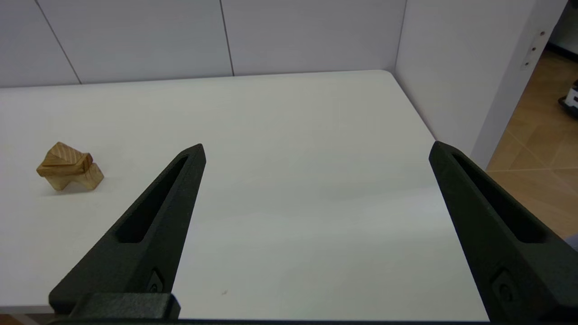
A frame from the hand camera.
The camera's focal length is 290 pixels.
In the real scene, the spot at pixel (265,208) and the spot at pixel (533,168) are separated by 154.6 centimetres, point to point.
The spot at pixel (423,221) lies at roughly 33.9 centimetres from the camera.
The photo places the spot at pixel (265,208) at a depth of 36.8 centimetres.
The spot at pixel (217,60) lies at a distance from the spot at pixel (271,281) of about 52.5 centimetres.
